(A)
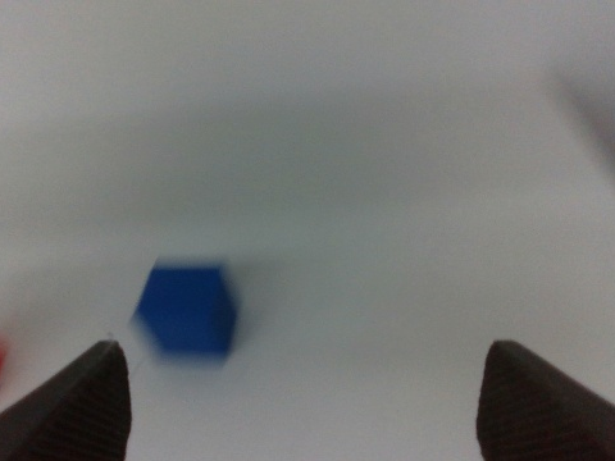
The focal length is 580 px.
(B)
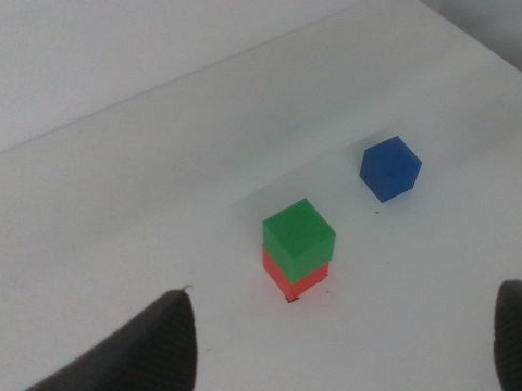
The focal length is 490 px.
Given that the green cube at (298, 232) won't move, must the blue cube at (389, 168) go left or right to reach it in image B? left
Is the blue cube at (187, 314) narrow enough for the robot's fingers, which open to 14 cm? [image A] yep
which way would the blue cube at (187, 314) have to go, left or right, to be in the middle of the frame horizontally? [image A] right
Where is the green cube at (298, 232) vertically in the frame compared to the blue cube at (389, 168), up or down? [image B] down
